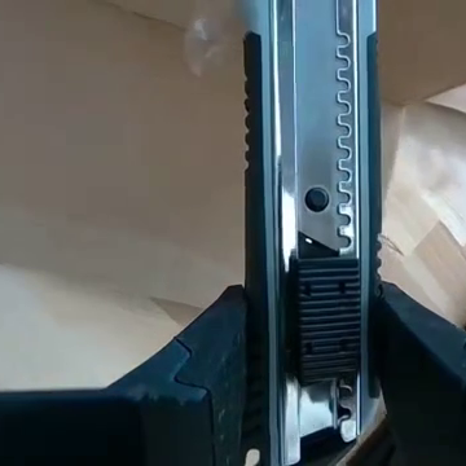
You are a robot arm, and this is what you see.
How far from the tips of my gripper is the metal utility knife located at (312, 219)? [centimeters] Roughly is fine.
approx. 3 centimeters
